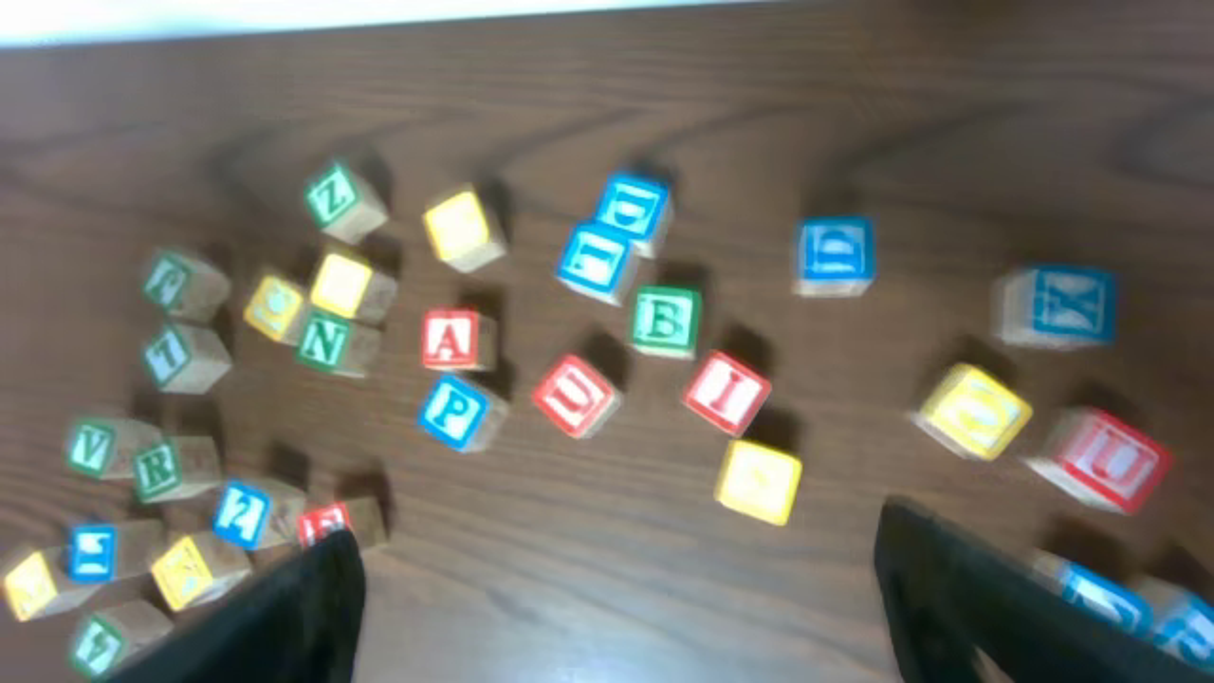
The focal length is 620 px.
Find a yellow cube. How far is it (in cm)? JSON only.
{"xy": [761, 473], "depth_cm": 27.8}
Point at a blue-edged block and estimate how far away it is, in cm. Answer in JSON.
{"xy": [837, 257], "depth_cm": 28.5}
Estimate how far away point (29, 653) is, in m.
0.39
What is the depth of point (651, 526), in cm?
31.5
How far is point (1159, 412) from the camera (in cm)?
27.4
